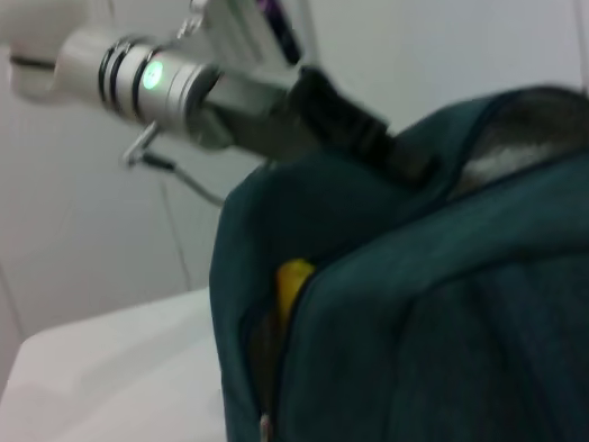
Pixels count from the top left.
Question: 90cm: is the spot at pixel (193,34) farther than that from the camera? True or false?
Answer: false

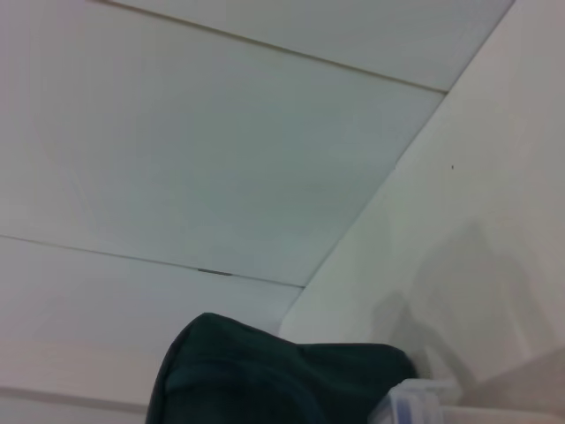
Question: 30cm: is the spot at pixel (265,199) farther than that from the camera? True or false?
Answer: true

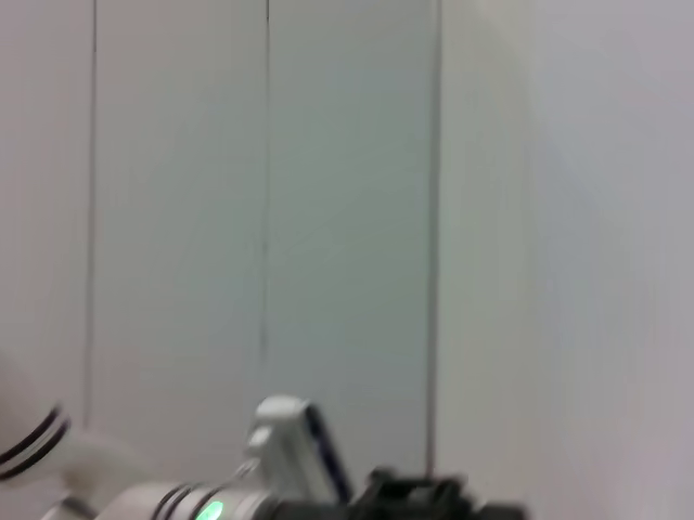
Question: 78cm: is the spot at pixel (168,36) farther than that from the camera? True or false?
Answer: true

